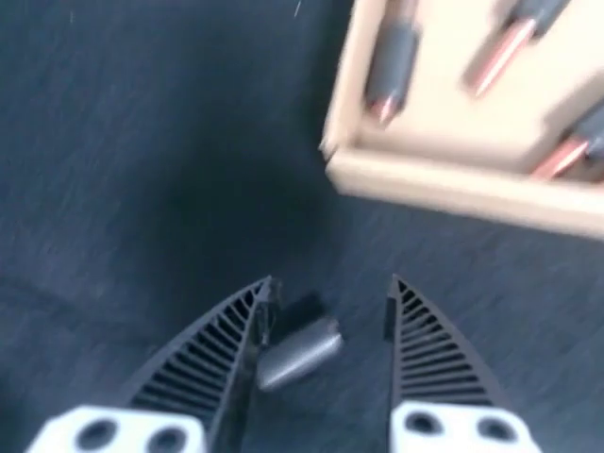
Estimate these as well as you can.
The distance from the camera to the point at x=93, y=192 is 25.5 centimeters.
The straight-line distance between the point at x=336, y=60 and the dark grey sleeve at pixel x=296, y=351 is 15.1 centimeters.
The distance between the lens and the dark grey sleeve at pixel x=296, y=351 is 20.5 centimeters.
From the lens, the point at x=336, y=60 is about 23.0 centimeters away.
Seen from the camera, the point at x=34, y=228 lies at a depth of 26.3 centimeters.
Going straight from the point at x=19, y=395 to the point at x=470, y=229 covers 26.2 centimeters.
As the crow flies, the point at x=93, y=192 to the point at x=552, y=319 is 24.7 centimeters.
